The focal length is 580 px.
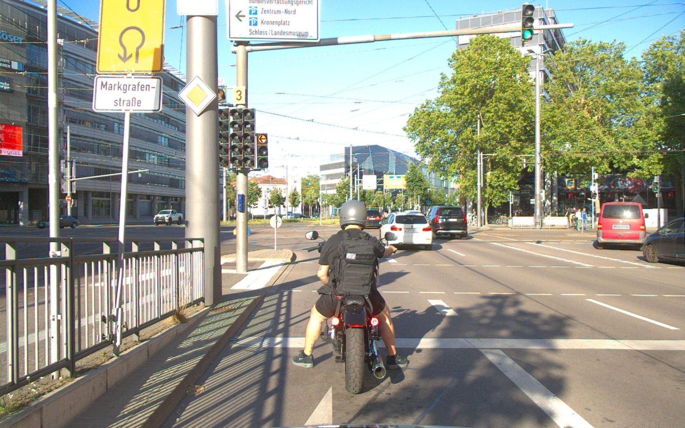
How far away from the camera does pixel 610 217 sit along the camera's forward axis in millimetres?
23985

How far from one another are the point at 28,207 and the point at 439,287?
225 ft

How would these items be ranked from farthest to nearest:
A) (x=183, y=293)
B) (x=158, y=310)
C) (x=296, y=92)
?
(x=296, y=92)
(x=183, y=293)
(x=158, y=310)

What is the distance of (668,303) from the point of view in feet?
33.0

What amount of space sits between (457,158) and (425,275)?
5557cm

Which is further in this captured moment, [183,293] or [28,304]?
[183,293]

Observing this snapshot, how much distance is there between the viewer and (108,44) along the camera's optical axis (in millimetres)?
5232

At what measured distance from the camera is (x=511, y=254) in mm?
20667

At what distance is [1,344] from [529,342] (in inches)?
218

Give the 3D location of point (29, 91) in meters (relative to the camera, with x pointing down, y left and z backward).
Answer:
(-13.52, 37.86, -68.46)

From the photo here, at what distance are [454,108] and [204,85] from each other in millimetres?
55714

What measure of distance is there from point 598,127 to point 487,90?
15396 mm

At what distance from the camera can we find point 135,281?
462 inches

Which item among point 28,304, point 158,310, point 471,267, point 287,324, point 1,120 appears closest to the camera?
point 28,304

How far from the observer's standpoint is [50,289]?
3828 millimetres

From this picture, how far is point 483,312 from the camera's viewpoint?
8.97 metres

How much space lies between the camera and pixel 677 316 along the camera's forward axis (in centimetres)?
881

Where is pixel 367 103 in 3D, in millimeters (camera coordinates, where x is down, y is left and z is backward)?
(-4745, -899, -26678)

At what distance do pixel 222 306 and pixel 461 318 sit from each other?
11.5 ft

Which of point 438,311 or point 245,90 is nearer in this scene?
point 438,311

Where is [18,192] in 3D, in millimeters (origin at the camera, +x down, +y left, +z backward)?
(-1969, 38411, -67082)

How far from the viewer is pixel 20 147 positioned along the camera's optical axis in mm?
65637

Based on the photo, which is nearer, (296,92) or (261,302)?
(261,302)
